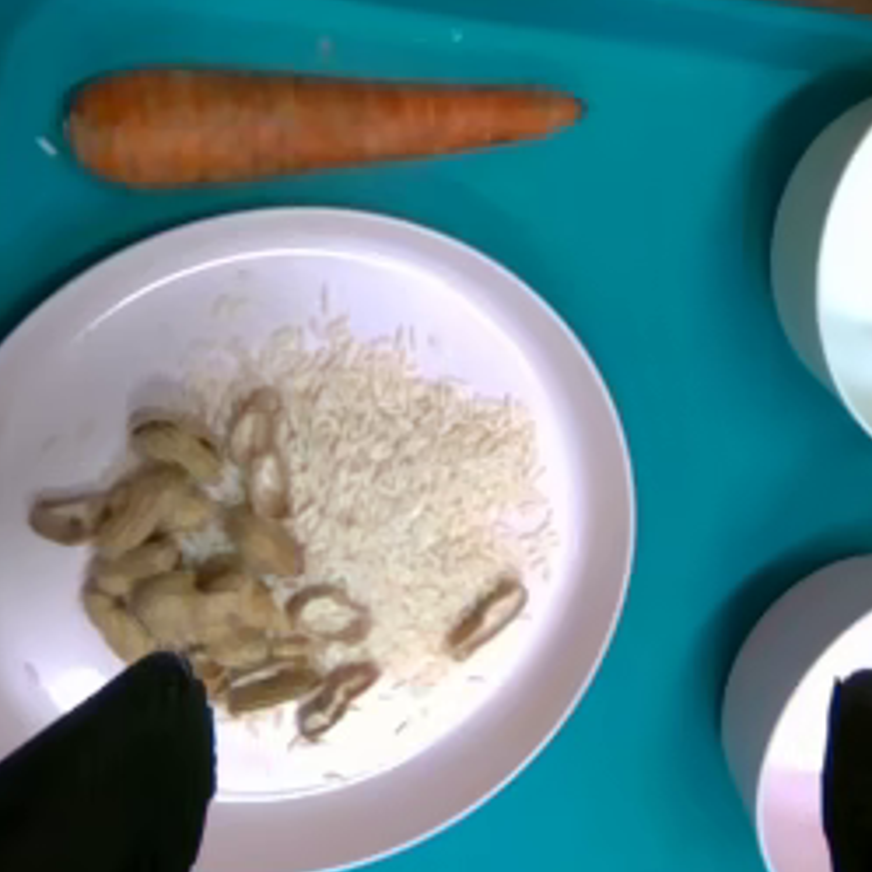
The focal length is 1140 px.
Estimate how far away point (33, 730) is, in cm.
29.5
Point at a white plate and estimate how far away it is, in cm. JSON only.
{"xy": [232, 278], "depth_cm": 29.0}
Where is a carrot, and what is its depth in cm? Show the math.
Pixel: (162, 127)
Edge pixels: (68, 127), (562, 127)
Size in the image = 562 - 68 = 494 px
True size: about 12.2 cm
Depth = focal length * true size / size in the image = 1140 * 12.2 / 494 = 28.2 cm
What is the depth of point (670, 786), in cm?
37.3
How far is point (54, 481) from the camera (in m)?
0.28
